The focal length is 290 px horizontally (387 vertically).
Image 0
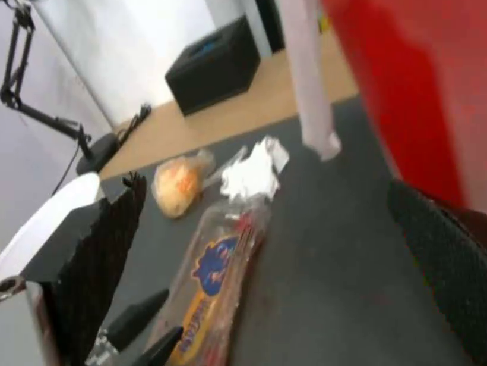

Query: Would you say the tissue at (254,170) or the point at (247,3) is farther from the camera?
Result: point at (247,3)
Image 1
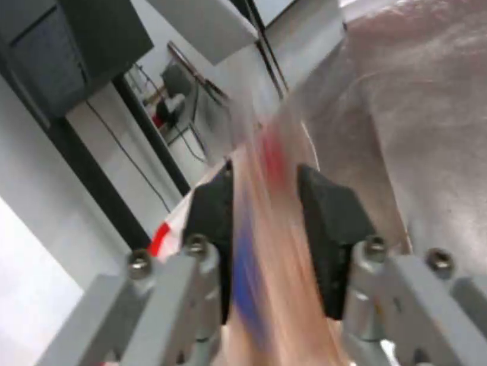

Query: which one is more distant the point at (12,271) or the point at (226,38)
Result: point at (226,38)
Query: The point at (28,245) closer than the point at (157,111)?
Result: yes
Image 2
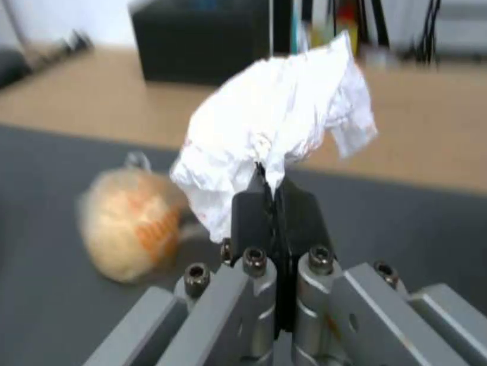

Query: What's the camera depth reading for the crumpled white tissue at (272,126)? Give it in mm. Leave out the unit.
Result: 129
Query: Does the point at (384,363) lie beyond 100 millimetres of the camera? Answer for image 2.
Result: no
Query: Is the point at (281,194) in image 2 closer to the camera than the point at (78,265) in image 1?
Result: yes
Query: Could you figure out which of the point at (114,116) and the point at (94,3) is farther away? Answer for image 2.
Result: point at (94,3)
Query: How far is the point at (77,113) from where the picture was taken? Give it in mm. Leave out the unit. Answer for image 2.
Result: 492
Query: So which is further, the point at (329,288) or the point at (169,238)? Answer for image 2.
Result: point at (169,238)
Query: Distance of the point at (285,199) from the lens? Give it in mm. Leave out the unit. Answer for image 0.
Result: 394
